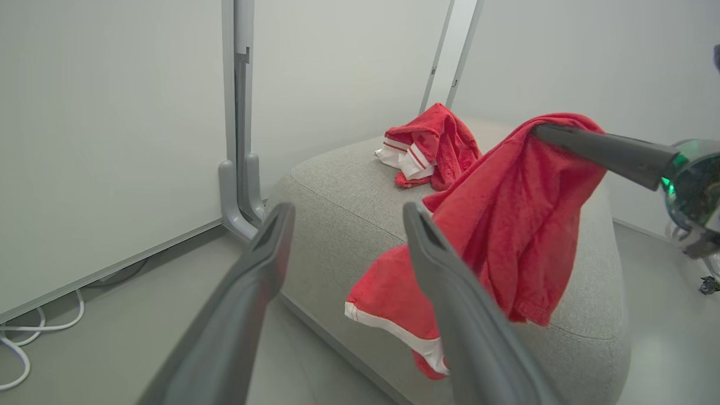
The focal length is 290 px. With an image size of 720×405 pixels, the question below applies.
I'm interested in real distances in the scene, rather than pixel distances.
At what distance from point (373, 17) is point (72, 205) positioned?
893mm

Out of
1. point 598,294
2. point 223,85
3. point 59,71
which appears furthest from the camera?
point 223,85

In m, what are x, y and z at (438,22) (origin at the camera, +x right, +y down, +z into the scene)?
(0.347, -0.793, 1.221)

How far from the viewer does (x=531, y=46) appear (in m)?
1.103

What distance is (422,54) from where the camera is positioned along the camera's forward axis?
1236mm

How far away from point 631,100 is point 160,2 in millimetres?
1428

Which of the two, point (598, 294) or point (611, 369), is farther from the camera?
point (598, 294)

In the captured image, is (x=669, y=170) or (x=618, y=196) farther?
(x=618, y=196)

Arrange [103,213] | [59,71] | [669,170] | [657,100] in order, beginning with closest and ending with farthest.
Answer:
[669,170] → [59,71] → [103,213] → [657,100]

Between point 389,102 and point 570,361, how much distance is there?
1084mm

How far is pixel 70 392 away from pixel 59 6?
1.911 ft

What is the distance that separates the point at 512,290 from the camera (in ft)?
0.746

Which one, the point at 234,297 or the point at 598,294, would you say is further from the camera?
the point at 598,294

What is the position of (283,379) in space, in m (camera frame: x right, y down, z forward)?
(-0.138, 0.320, 0.521)

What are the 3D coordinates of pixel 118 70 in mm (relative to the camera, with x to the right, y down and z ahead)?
(-391, -214, 438)

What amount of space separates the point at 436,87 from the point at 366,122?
52.4 centimetres

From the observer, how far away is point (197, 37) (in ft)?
1.685

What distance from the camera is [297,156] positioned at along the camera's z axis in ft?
2.908

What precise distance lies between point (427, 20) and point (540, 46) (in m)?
0.454

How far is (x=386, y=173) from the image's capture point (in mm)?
486

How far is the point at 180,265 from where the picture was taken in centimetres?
69.4

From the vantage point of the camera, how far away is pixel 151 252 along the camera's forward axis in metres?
0.629

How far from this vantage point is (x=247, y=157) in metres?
0.731
